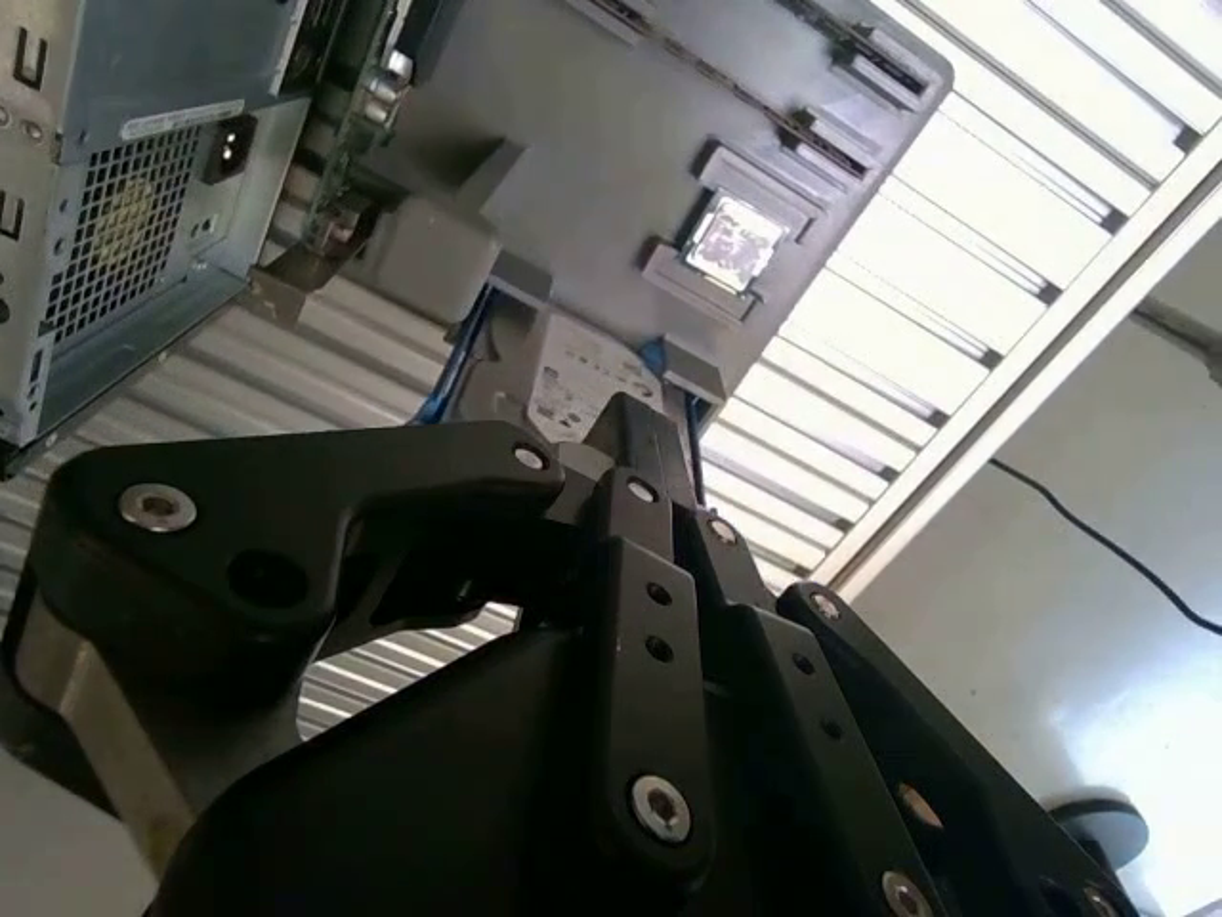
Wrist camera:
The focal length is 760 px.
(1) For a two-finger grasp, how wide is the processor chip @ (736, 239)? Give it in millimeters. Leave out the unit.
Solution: 35
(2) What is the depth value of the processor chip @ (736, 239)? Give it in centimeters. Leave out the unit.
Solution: 32.9
